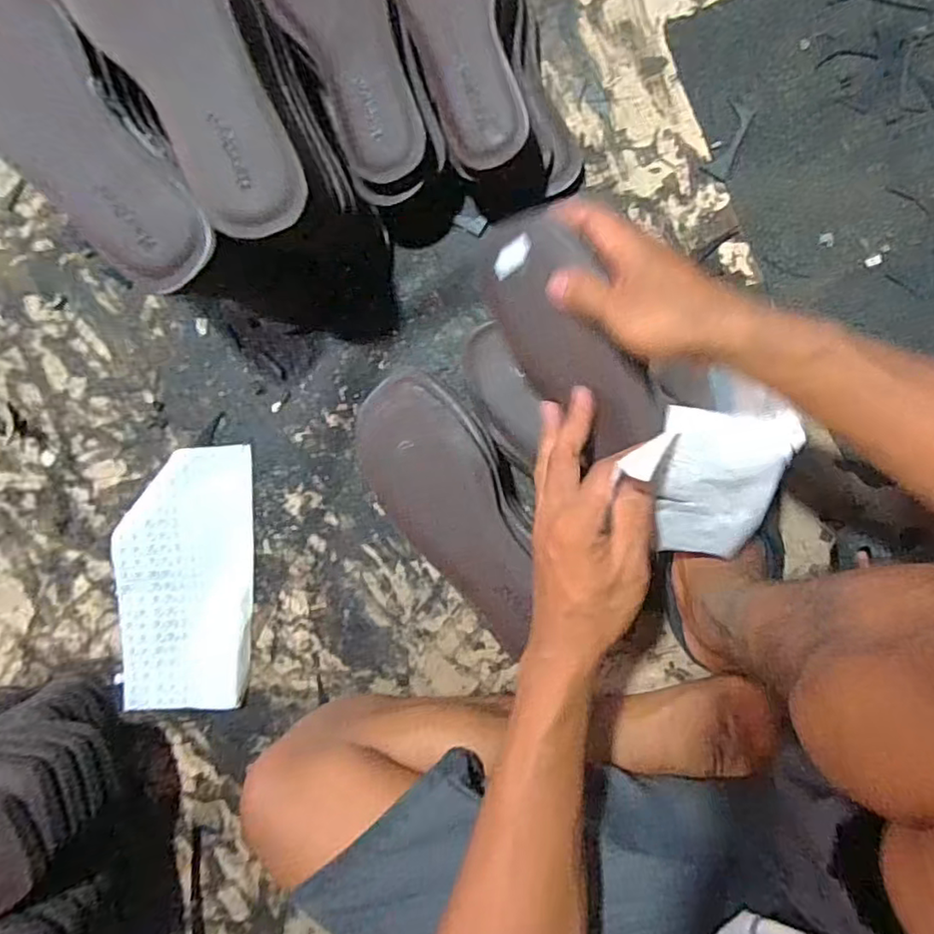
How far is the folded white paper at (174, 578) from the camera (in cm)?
56.5
